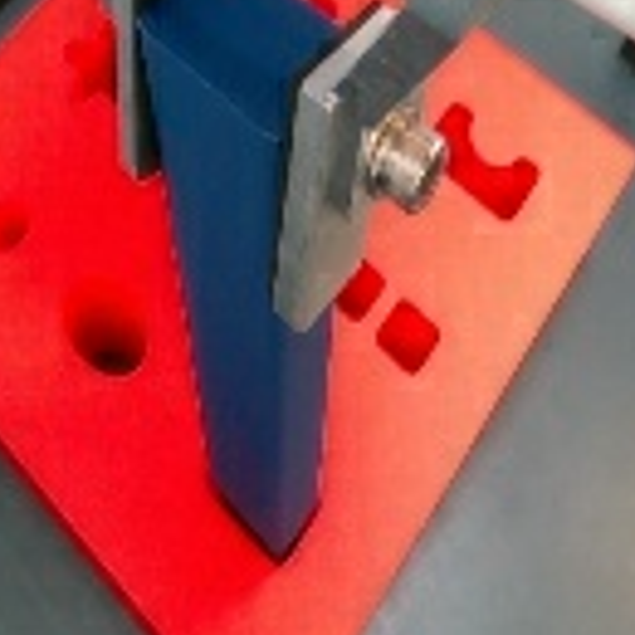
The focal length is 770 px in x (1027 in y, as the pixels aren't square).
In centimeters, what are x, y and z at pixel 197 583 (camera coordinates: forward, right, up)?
(24.7, -3.9, -6.6)

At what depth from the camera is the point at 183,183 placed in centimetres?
14.8

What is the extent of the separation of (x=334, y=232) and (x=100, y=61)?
0.229 m

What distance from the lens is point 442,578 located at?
307 mm

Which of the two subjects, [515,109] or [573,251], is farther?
[515,109]

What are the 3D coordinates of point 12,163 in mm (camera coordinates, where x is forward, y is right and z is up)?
(297, -123, 47)

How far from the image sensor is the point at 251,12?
5.17 inches

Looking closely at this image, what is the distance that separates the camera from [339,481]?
0.265m

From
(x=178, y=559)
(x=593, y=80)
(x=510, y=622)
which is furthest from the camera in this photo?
(x=593, y=80)

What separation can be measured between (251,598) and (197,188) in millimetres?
135

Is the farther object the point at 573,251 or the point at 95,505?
the point at 573,251

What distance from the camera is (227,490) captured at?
24.0 cm

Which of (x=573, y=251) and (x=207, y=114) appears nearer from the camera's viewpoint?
(x=207, y=114)

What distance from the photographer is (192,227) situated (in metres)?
0.155

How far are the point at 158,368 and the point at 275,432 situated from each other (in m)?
0.096

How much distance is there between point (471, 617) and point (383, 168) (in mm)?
219

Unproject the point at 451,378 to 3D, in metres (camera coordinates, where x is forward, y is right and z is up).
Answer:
(0.283, 0.046, -0.017)

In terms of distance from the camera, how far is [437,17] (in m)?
0.104

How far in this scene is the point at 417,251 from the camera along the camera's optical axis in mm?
300

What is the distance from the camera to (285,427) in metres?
0.187

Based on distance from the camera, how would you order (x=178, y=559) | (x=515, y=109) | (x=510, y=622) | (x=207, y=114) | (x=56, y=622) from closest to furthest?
(x=207, y=114), (x=178, y=559), (x=56, y=622), (x=510, y=622), (x=515, y=109)

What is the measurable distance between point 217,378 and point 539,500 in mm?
178

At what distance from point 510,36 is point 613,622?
21.9 cm
